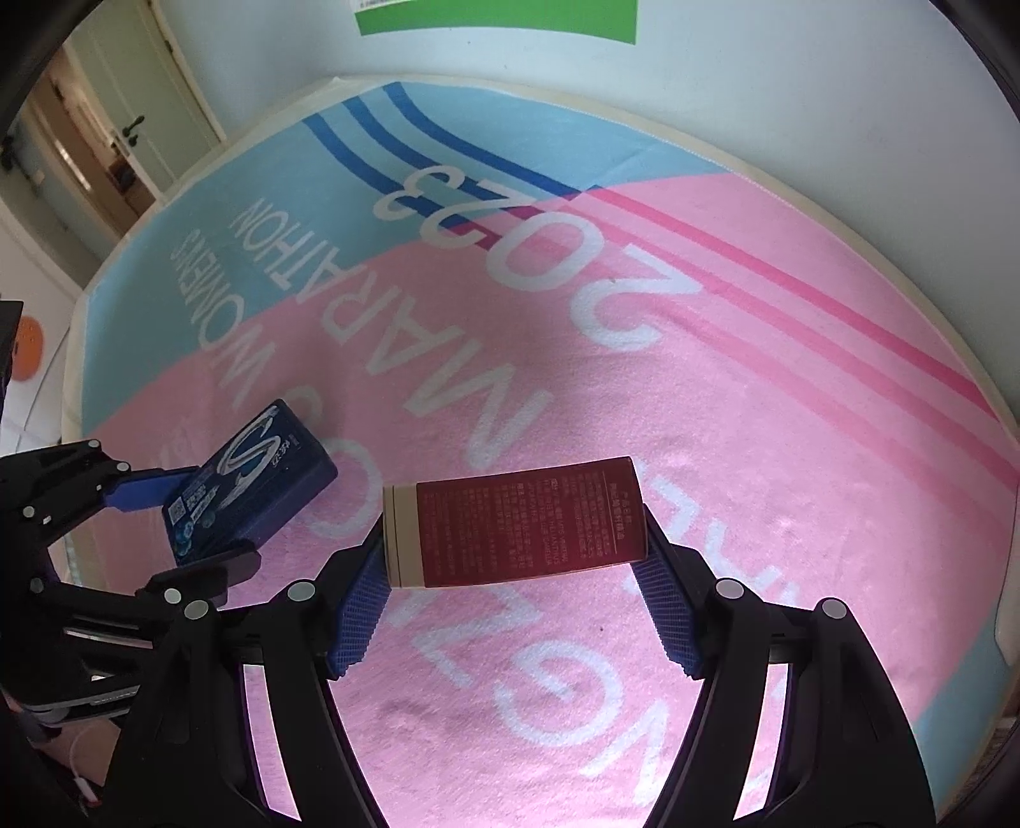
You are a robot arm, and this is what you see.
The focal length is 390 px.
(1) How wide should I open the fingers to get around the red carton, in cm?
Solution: 2.8 centimeters.
